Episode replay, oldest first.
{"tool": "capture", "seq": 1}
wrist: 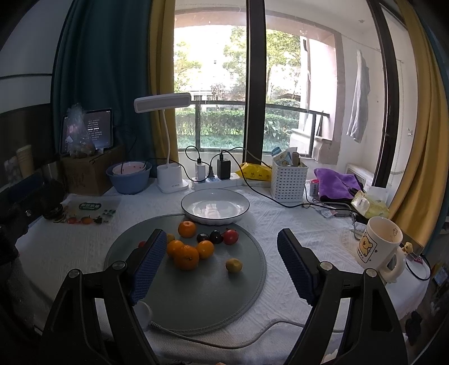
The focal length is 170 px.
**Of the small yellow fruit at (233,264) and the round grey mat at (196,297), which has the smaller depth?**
round grey mat

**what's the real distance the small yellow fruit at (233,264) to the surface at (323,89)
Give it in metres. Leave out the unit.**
2.520

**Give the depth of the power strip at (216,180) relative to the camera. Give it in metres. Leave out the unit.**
0.610

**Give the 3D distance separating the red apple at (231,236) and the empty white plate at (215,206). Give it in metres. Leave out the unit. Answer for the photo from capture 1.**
0.154

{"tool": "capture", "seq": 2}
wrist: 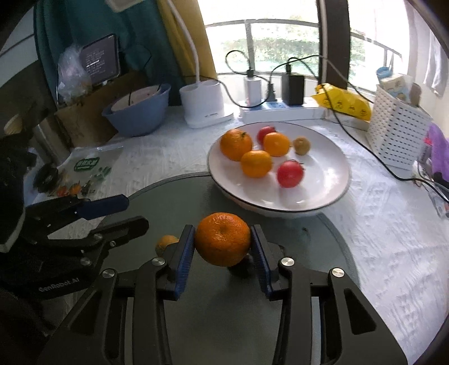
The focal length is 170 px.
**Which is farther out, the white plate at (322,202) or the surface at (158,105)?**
surface at (158,105)

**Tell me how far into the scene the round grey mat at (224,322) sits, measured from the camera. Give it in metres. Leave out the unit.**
0.107

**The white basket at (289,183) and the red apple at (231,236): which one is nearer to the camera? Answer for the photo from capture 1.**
red apple

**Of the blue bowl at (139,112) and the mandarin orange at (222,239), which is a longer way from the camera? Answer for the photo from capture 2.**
blue bowl

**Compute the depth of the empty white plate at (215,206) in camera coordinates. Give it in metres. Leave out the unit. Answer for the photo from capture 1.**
0.475

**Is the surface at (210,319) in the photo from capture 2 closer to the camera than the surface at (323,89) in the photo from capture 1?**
yes

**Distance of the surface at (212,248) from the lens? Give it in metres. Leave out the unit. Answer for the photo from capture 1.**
0.301

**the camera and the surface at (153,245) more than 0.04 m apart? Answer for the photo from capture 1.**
yes

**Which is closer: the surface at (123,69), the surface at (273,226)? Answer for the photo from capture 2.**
surface at (273,226)

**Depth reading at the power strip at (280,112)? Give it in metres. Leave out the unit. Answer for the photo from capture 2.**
0.302

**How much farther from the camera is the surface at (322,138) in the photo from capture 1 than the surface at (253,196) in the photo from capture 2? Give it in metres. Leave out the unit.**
1.735

